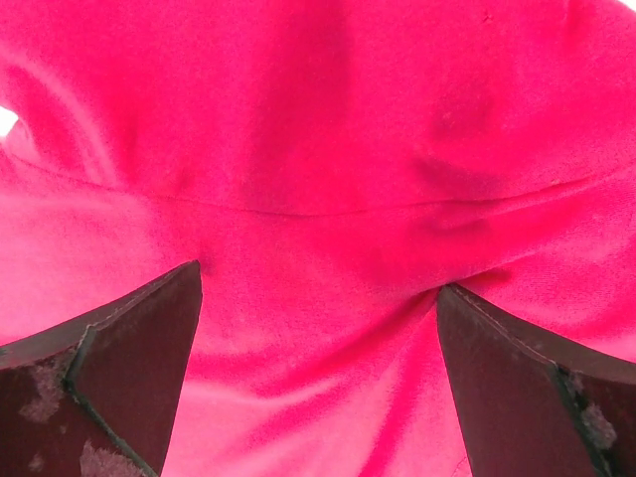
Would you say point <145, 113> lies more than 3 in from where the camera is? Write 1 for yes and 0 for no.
1
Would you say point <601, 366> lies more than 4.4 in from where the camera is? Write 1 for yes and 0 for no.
0
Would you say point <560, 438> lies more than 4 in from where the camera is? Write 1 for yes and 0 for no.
0
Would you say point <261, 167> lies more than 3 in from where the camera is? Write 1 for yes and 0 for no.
1
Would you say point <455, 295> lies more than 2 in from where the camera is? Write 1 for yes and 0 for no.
1
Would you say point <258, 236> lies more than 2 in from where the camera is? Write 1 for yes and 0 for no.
1
